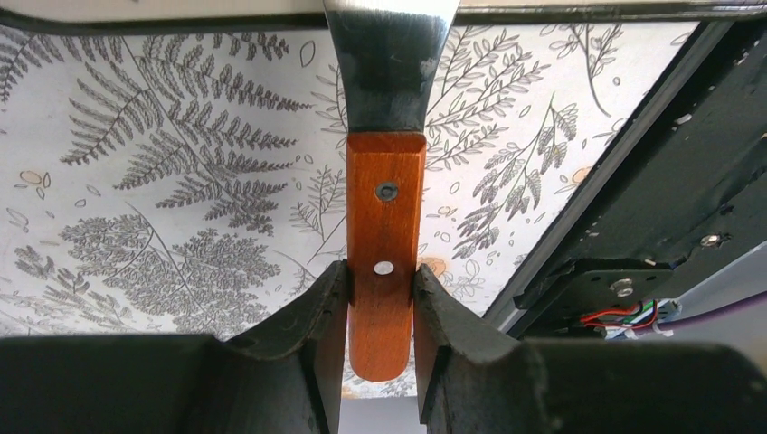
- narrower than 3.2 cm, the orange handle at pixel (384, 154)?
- yes
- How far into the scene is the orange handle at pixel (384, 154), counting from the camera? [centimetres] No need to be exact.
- approximately 11 cm
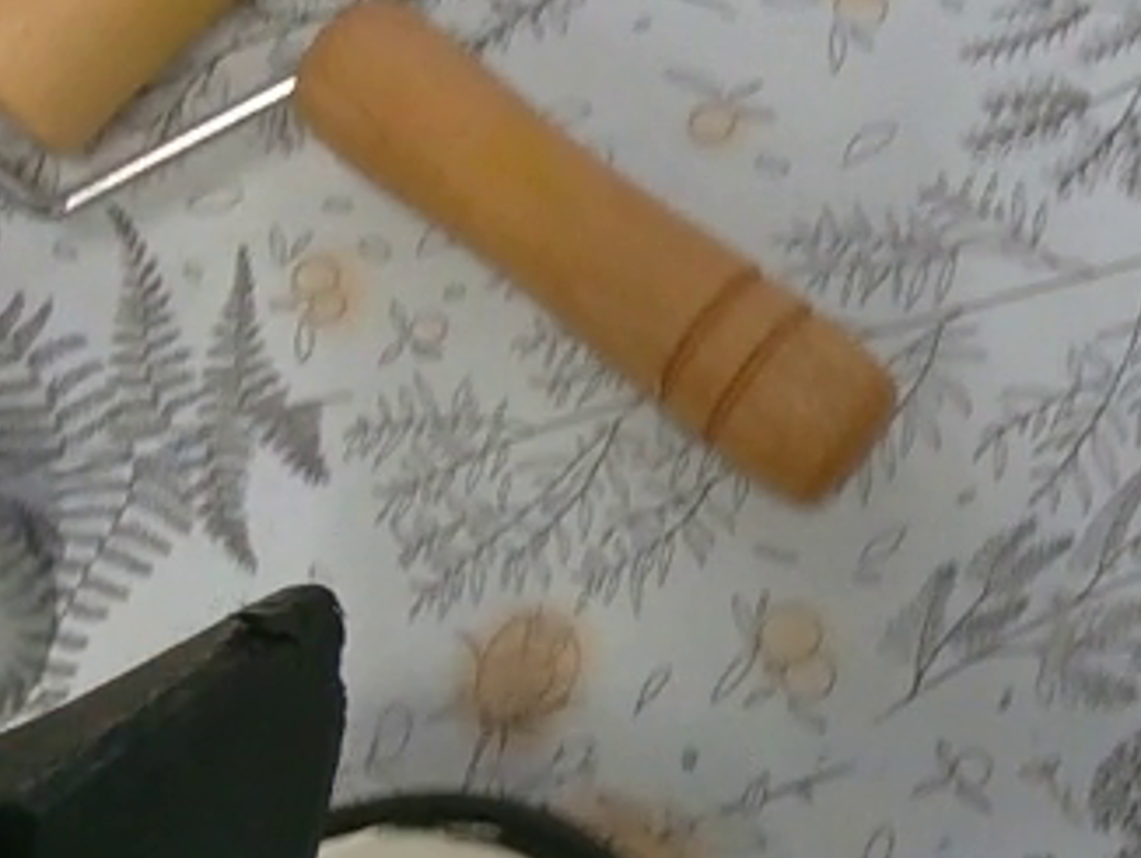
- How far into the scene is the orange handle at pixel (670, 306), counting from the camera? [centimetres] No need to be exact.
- approximately 24 cm
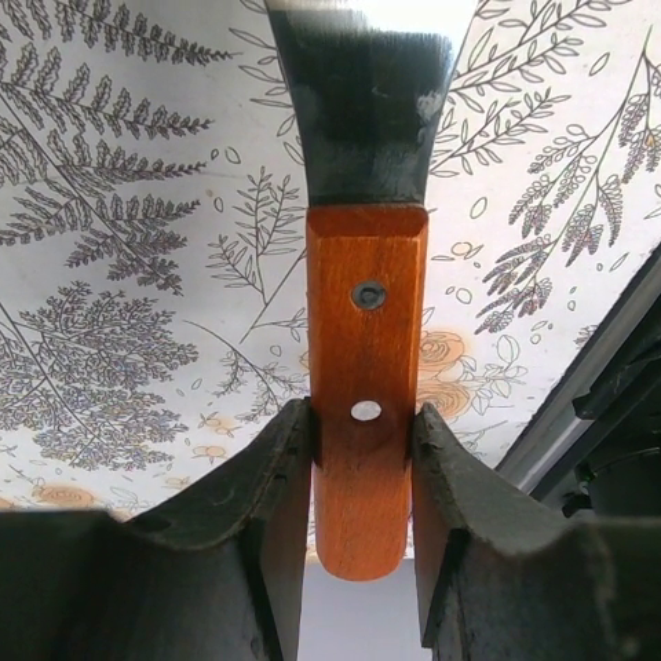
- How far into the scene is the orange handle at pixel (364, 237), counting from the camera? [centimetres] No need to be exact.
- approximately 11 cm
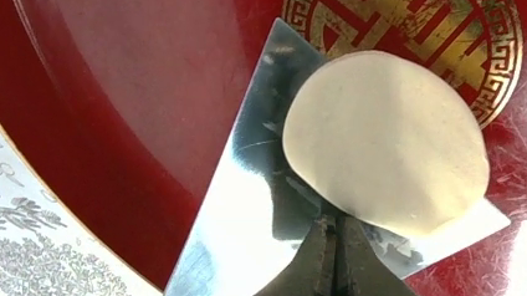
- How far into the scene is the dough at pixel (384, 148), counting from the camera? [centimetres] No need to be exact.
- approximately 14 cm
